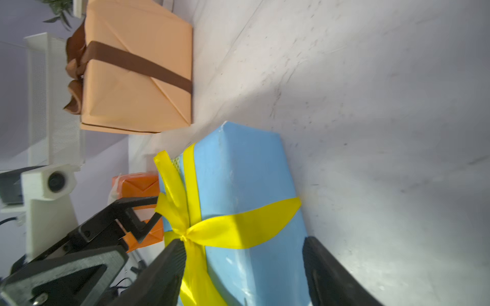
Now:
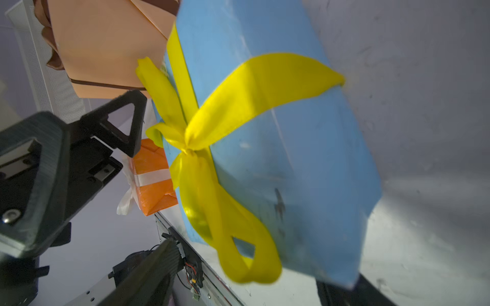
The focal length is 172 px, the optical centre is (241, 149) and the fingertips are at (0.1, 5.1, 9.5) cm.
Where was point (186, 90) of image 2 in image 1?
[193, 196]
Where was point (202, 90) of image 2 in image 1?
[206, 204]
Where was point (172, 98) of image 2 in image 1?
[180, 191]
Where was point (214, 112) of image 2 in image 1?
[212, 228]
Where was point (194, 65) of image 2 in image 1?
[203, 185]
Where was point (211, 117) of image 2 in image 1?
[209, 230]
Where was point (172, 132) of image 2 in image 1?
[176, 221]
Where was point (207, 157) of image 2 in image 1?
[202, 251]
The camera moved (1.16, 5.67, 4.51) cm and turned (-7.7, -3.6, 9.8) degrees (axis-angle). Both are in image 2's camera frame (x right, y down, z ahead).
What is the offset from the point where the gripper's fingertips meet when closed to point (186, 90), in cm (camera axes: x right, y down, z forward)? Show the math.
Match in image 1: (193, 196)
Lens distortion: small, but non-square pixels can throw off triangulation
Depth by eye ≈ 10.1 cm
Right of the camera ≈ -3.3 cm
Down from the camera ≈ -3.2 cm
Offset = (right, down, depth) - fingertips = (-3.3, -3.2, 10.1) - (0.1, 5.1, 9.5) = (-3.4, -8.3, 0.6) cm
Would the fingertips close on that exact spot? no
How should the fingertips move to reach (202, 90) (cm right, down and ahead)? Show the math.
Match in image 1: (206, 204)
Lens distortion: small, but non-square pixels can throw off triangulation
Depth by eye ≈ 8.7 cm
Right of the camera ≈ -2.0 cm
Down from the camera ≈ -2.8 cm
Offset = (right, down, depth) - fingertips = (-2.0, -2.8, 8.7) - (0.1, 5.1, 9.5) = (-2.1, -7.9, -0.8) cm
Would the fingertips close on that exact spot? no
